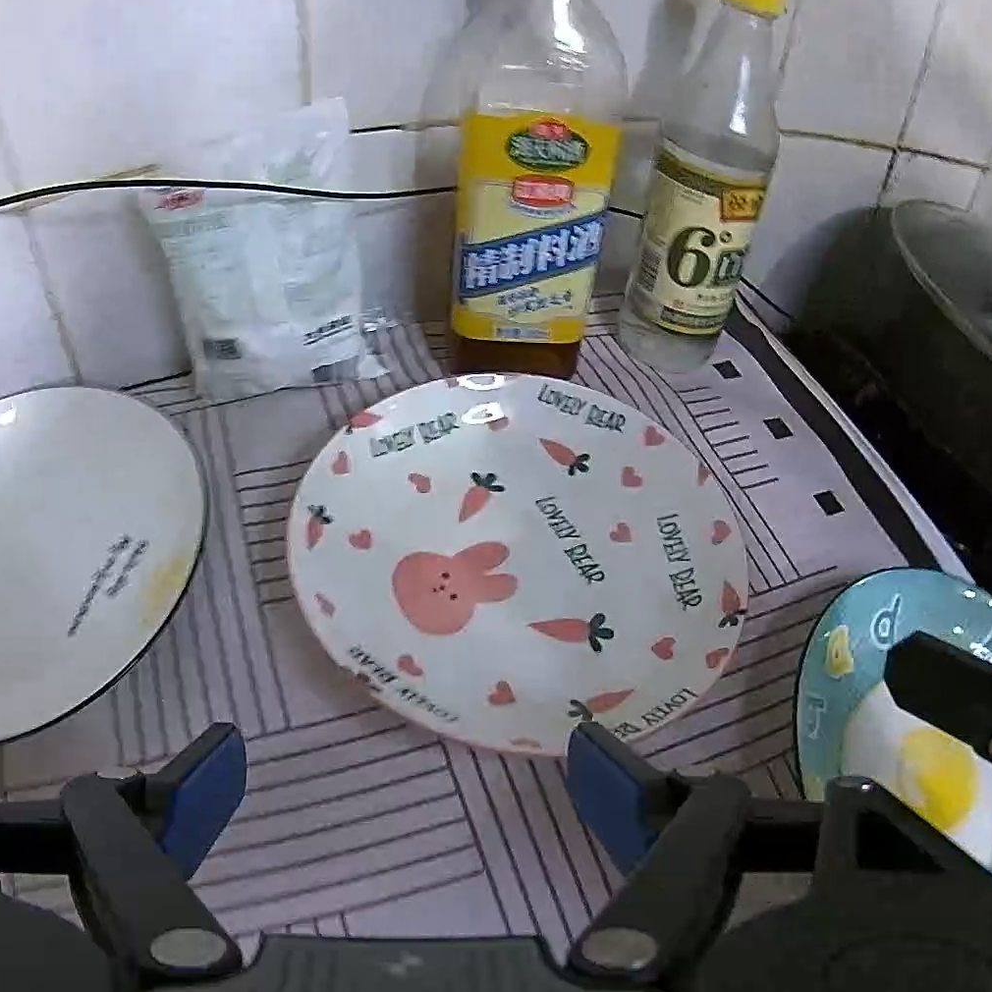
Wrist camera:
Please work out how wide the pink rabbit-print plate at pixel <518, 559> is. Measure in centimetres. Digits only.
19.1
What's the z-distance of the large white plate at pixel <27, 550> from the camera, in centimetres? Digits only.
31.8
